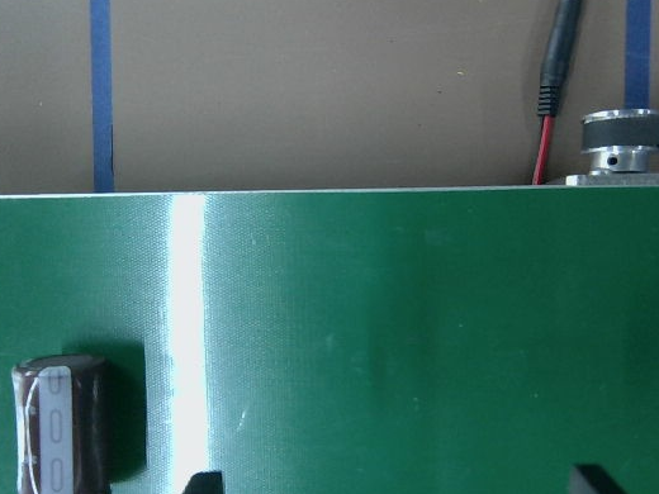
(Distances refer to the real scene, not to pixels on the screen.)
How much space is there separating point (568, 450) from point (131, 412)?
0.514 feet

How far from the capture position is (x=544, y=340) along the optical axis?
0.192 metres

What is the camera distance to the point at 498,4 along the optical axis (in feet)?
0.830

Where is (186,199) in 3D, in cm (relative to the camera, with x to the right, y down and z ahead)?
(-5.1, -1.7, 21.3)

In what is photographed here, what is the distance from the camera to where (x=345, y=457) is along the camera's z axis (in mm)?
206

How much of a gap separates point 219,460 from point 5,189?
0.184 metres

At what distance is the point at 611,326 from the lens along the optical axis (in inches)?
7.39

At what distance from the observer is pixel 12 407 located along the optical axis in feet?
0.748

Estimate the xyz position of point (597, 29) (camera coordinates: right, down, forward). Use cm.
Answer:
(11.3, -9.2, 24.5)

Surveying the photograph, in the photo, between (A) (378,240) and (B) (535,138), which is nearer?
(A) (378,240)

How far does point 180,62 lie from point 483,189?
16.4 cm

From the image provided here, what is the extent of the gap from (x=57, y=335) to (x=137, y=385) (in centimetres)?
3.7

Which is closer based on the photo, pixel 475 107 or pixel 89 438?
pixel 89 438

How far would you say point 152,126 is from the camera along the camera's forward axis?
11.21 inches

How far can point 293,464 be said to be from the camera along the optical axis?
0.209 meters

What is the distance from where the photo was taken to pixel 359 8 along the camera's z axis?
0.867 feet

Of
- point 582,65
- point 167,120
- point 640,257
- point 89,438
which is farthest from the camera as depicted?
point 167,120

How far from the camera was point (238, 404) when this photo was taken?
0.213m

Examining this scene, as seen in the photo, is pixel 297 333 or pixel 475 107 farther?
pixel 475 107

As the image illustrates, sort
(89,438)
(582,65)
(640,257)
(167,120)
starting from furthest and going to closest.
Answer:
(167,120)
(582,65)
(89,438)
(640,257)

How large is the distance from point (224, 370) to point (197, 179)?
0.348ft

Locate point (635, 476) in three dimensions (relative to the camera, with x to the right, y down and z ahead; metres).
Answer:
(0.101, 0.076, 0.187)

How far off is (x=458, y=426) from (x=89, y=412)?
0.129 m
